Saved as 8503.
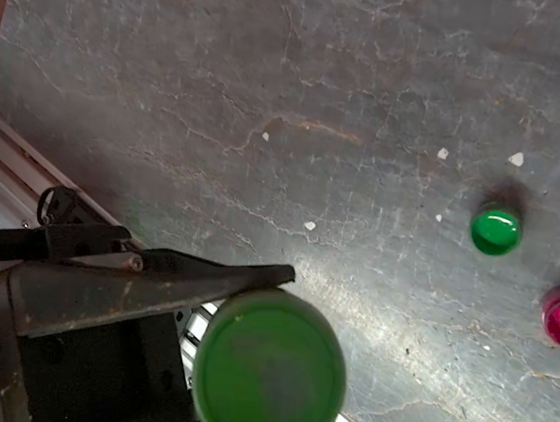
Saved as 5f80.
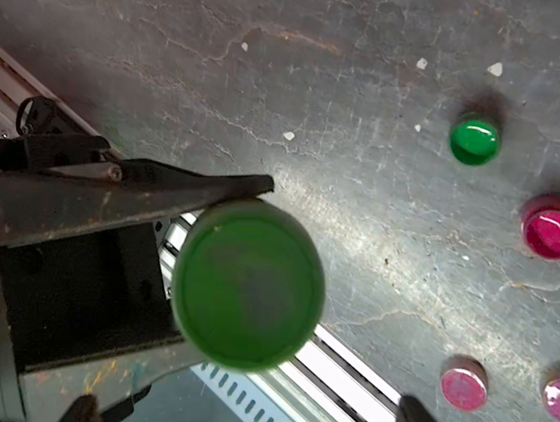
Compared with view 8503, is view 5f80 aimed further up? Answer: No.
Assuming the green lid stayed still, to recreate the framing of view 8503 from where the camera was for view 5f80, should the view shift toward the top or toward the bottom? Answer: Toward the top.
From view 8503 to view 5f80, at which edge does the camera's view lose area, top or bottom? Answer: Top.
